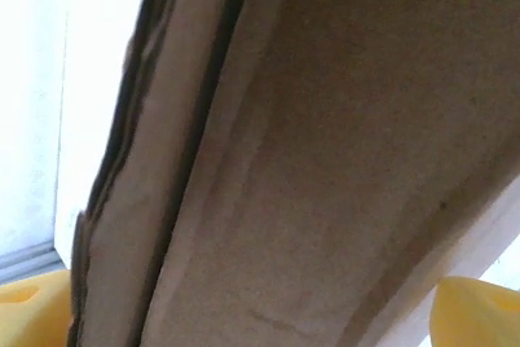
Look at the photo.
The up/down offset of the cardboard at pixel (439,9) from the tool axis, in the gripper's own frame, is 0.056 m up.
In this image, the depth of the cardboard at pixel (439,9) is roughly 0.064 m.
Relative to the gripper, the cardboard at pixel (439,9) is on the right.
